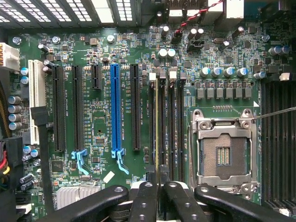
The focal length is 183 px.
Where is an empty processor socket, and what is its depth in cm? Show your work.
Location: (225, 155)
Endpoints: (197, 152), (256, 150)
Apparent size = sqrt((256 - 197)**2 + (152 - 150)**2) = 59 px
True size ~ 6.8 cm
Depth = focal length * true size / apparent size = 183 * 6.8 / 59 = 21.1 cm
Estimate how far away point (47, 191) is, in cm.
19.5
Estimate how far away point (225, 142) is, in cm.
19.9
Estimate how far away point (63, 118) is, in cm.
19.6
